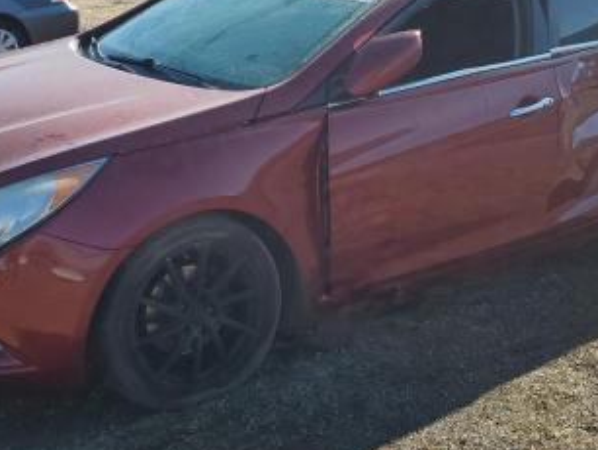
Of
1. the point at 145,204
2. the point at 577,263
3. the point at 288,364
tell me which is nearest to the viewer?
the point at 145,204

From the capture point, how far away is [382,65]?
3739 millimetres

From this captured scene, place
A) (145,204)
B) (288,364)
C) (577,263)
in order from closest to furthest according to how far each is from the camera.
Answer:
(145,204), (288,364), (577,263)

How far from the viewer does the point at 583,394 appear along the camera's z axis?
12.2ft

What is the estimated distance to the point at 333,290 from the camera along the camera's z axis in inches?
152

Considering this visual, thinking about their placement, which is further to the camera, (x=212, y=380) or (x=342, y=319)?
(x=342, y=319)

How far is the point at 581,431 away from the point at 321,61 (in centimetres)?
160

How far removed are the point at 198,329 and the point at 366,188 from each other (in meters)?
0.84

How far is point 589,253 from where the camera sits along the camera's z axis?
5038mm

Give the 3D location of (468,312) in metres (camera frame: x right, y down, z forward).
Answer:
(0.73, 0.37, 4.39)

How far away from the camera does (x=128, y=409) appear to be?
3564 mm

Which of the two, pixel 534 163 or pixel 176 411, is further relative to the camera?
pixel 534 163

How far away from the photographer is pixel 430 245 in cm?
408

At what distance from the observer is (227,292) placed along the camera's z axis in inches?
142

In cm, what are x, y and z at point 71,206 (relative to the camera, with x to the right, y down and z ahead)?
(-74, -6, 323)

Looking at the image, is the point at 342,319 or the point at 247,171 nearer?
the point at 247,171

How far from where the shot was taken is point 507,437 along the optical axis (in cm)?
344

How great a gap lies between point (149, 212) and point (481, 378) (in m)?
1.43

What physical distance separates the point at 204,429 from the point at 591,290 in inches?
80.7

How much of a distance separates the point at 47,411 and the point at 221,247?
0.85 meters

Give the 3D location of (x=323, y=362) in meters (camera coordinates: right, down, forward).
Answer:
(0.09, 0.53, 3.92)

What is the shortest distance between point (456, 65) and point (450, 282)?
108cm

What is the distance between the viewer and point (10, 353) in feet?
10.7
